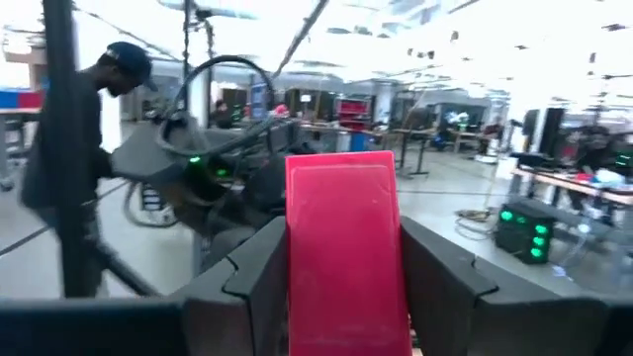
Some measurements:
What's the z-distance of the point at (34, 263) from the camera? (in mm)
2428 mm
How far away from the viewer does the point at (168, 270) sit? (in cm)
240.1 cm
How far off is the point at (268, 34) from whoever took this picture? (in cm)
456.1 cm
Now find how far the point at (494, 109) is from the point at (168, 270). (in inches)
207.2 in
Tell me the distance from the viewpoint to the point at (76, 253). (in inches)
21.5 in
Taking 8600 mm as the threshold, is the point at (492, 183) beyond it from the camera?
no
